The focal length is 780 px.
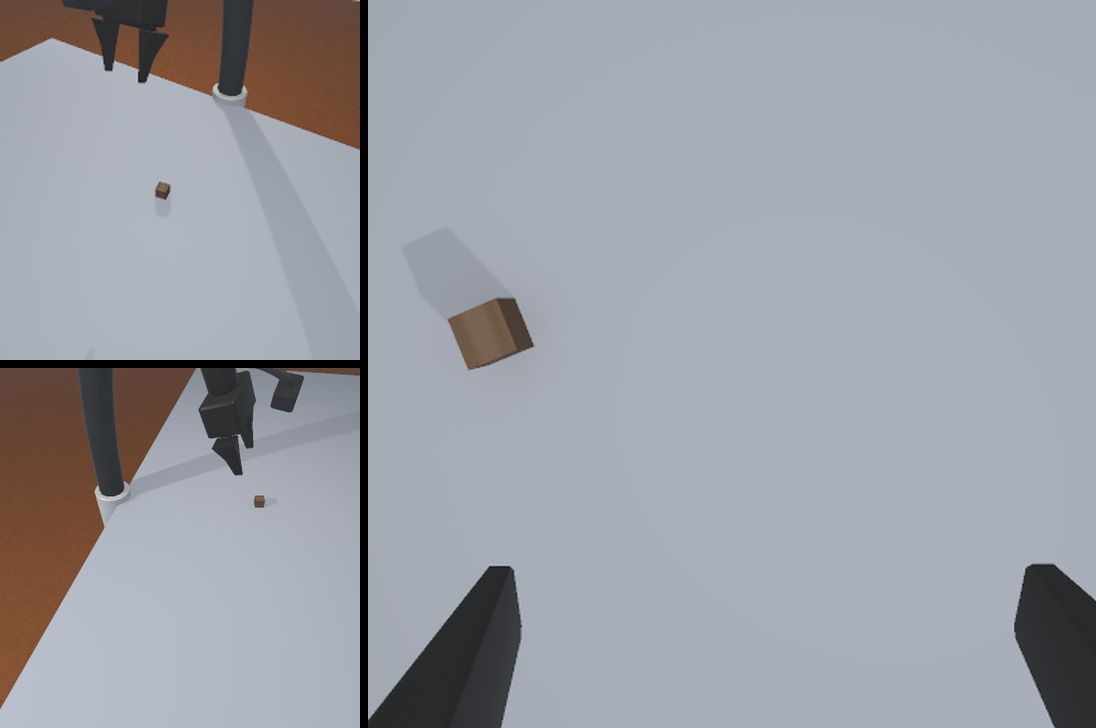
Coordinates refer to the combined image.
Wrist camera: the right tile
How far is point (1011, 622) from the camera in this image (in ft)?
1.024

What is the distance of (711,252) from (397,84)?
0.481 ft

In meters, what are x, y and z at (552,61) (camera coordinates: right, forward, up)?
(-0.071, 0.304, 0.119)

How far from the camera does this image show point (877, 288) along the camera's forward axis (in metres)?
0.304

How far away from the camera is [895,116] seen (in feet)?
0.978

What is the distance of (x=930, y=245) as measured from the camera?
302 mm

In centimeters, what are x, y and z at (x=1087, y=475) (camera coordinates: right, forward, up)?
(13.2, 30.6, -4.2)

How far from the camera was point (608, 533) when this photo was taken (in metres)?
0.319

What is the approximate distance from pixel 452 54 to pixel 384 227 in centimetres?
7.5

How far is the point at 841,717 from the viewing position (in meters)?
0.320

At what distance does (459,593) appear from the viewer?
0.326 metres

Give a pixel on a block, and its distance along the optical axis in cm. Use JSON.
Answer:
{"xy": [491, 332], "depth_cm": 29.3}

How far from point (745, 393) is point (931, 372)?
2.81 inches

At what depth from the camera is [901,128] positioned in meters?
0.298
